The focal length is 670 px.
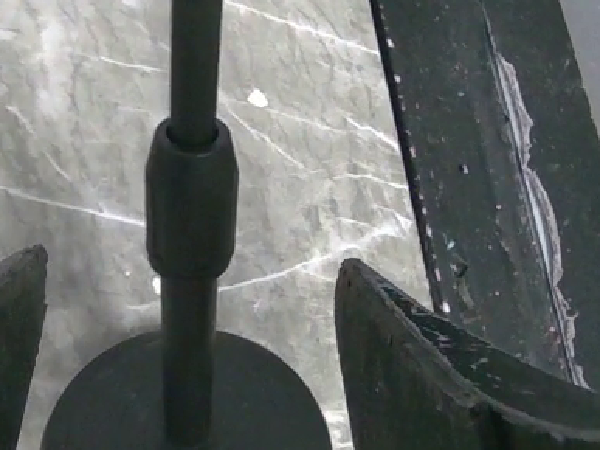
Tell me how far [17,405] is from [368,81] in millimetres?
274

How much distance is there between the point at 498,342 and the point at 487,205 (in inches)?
2.74

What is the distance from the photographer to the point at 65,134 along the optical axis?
0.301m

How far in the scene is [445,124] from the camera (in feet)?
1.201

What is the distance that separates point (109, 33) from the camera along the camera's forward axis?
1.043 feet

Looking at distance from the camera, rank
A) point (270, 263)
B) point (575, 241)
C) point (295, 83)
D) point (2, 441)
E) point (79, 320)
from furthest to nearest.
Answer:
point (575, 241) > point (295, 83) > point (270, 263) > point (79, 320) > point (2, 441)

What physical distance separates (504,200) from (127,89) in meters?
0.204

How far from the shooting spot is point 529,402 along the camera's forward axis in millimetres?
77

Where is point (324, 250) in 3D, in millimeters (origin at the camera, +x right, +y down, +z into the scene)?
(11, 12, 332)

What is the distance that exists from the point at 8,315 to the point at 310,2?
28.3 cm

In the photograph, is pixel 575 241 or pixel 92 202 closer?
pixel 92 202

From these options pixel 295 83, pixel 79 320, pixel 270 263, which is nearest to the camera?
pixel 79 320

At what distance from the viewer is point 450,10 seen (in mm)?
381

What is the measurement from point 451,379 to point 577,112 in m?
0.344

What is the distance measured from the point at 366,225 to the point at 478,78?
0.110 m

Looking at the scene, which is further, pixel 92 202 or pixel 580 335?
pixel 580 335

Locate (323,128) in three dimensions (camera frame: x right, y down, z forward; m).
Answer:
(0.011, -0.050, 0.345)

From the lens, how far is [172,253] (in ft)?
0.540

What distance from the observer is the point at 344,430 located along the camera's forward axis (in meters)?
0.318

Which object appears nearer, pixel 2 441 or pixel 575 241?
pixel 2 441

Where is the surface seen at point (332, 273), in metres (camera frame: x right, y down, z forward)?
(0.015, 0.023, 0.331)

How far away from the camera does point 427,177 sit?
0.357 meters

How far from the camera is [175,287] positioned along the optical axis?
172mm
